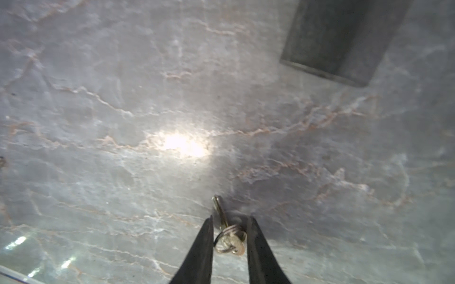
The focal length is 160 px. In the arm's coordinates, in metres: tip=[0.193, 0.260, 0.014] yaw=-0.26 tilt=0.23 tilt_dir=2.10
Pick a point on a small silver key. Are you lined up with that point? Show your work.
Small silver key: pixel (232, 242)
Where the gripper would land: (229, 223)
Offset right in the image ≈ 0.002 m
Offset up in the image ≈ -0.012 m
Image right, in the arm's axes = (cos(yaw), sin(yaw)) = (cos(-0.26), sin(-0.26)) = (0.966, -0.257)
Image up, in the arm's axes = (-sin(yaw), cos(yaw)) = (0.257, 0.966)
Move = offset right · image right + offset up · image up = 0.002 · (0.966, -0.257) + (-0.012) · (0.257, 0.966) = (-0.001, -0.012) m
Goal = tip + move = (0.193, 0.260) + (-0.001, -0.012) = (0.192, 0.248) m
Distance to move = √((-0.001)² + (-0.012)²) = 0.012 m
Lined up (within 0.02 m)? 0.012 < 0.02, so yes
